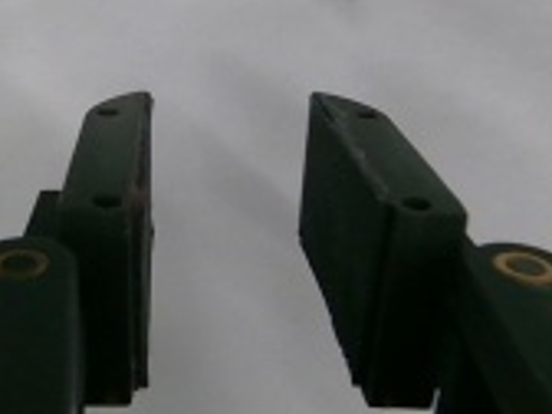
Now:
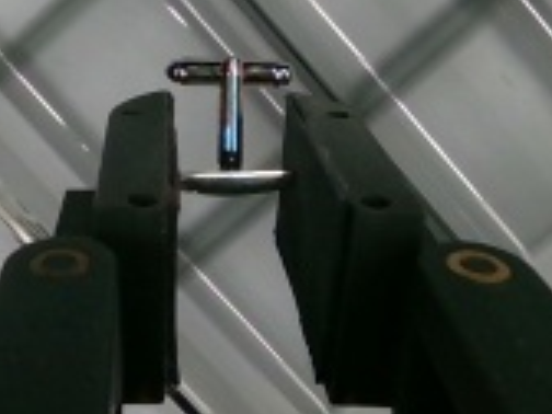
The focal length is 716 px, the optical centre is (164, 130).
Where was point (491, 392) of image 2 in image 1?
on the gripper
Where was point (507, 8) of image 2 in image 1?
out of view
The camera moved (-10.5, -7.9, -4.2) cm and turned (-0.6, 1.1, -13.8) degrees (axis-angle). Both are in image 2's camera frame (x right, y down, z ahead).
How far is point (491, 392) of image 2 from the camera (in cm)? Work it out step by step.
Match in image 1: it moves with the camera, so can't triangulate
Depth ≈ 5.6 cm
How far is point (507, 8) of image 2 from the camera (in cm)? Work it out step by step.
Match in image 1: out of view, so can't triangulate
Depth ≈ 16.7 cm
